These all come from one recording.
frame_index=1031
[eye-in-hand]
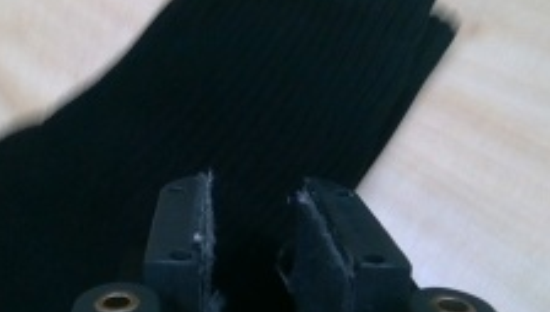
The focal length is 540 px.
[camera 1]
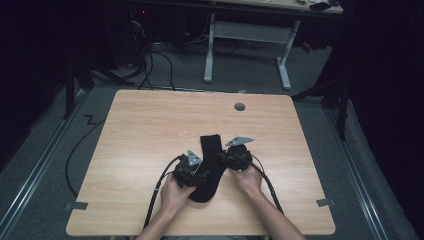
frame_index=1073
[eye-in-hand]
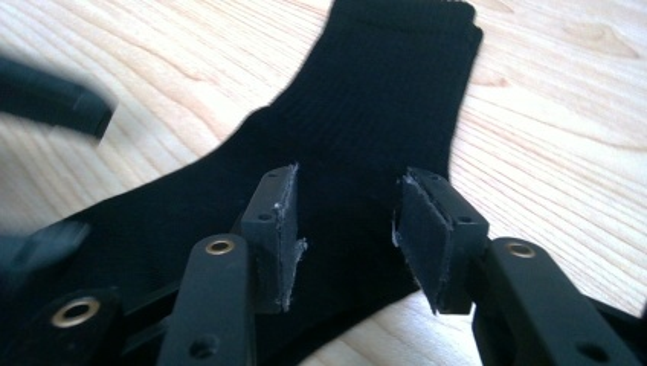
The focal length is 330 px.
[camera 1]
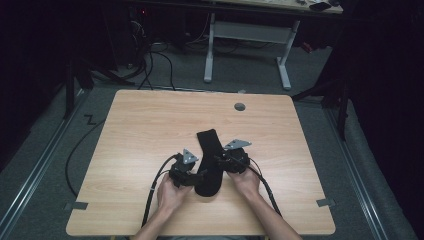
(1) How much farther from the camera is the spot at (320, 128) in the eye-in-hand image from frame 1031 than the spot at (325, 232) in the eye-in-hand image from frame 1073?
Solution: 0.8 inches
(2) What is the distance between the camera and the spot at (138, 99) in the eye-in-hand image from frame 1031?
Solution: 5.9 inches
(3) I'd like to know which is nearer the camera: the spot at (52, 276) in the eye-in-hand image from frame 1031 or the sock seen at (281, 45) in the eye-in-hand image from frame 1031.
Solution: the spot at (52, 276) in the eye-in-hand image from frame 1031
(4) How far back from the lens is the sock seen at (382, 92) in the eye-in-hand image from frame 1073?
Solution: 6.3 inches
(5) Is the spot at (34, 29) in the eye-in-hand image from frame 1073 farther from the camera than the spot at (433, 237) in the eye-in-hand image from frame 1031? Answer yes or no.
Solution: yes
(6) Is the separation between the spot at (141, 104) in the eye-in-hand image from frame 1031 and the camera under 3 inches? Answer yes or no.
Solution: no
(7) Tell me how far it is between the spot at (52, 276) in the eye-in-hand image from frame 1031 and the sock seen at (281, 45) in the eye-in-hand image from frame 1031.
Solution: 3.8 inches
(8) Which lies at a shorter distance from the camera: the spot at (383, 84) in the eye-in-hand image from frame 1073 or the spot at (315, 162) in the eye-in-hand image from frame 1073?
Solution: the spot at (315, 162) in the eye-in-hand image from frame 1073
